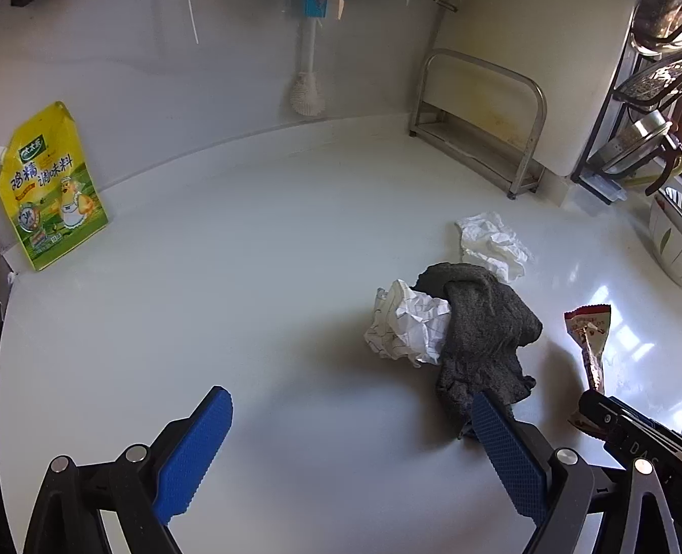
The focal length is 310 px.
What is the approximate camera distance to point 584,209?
0.397m

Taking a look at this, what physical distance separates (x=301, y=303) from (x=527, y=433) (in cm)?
18.6

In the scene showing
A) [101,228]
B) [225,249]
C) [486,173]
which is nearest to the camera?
[225,249]

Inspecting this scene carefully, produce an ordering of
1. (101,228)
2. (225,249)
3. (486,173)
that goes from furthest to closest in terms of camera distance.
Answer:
(486,173)
(101,228)
(225,249)

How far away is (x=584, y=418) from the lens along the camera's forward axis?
0.484 ft

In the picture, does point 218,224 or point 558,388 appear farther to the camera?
point 218,224

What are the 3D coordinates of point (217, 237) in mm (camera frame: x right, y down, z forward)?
(-121, -40, 285)

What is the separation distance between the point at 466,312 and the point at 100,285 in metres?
0.320

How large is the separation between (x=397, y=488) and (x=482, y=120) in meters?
0.445

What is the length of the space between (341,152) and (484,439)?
40.8cm

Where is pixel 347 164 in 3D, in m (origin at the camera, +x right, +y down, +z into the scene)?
(0.008, -0.151, 0.396)

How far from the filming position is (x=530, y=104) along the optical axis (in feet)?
0.943

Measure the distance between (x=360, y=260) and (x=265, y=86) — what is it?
0.265m

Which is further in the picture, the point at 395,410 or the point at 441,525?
the point at 395,410

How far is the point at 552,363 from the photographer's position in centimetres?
20.4

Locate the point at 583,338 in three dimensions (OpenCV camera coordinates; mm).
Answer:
(189, 44, 185)

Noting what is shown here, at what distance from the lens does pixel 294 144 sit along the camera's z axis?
0.406m

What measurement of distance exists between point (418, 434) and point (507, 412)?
0.099 metres

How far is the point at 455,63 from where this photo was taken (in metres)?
0.353

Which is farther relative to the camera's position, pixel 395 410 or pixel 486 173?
pixel 486 173

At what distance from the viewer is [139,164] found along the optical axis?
1.003 feet

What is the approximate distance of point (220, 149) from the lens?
0.354 meters

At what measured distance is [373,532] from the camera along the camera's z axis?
127mm
